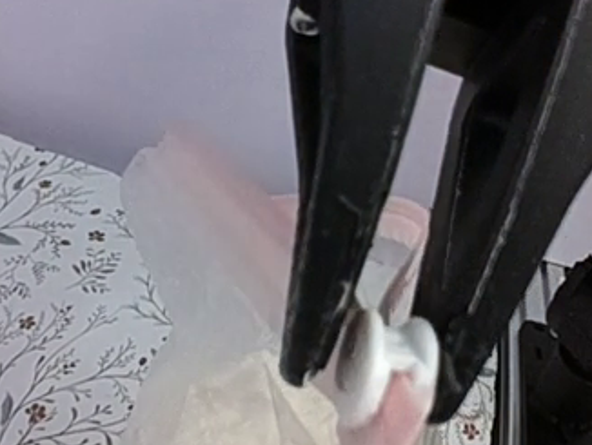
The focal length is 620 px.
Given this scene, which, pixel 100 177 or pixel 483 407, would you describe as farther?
pixel 100 177

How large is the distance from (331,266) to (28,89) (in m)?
0.735

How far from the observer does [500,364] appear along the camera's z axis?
53.2cm

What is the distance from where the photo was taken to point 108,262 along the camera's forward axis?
0.548 metres

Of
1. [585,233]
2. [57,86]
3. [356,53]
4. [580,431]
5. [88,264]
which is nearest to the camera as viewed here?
[356,53]

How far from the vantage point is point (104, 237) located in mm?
575

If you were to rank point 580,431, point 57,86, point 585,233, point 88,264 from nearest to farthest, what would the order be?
point 580,431 < point 88,264 < point 585,233 < point 57,86

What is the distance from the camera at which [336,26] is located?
71 millimetres

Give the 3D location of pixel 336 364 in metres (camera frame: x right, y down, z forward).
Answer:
(0.005, 0.019, 0.082)

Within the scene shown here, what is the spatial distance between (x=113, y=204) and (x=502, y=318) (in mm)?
586

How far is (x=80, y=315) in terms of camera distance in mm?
489

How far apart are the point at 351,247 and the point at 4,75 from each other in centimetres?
75.8

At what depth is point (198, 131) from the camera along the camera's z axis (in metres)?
0.673

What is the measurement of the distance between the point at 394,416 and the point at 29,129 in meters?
0.765

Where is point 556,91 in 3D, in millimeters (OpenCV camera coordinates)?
(31, -15, 69)

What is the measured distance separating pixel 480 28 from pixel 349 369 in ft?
0.235

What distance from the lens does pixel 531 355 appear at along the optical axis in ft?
1.694

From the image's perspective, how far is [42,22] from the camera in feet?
2.143

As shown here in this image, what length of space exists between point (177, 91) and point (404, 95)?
61.5cm

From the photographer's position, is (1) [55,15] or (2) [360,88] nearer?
(2) [360,88]

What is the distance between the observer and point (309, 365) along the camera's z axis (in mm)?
77

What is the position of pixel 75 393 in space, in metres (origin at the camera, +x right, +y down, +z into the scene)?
(-0.163, 0.127, 0.428)
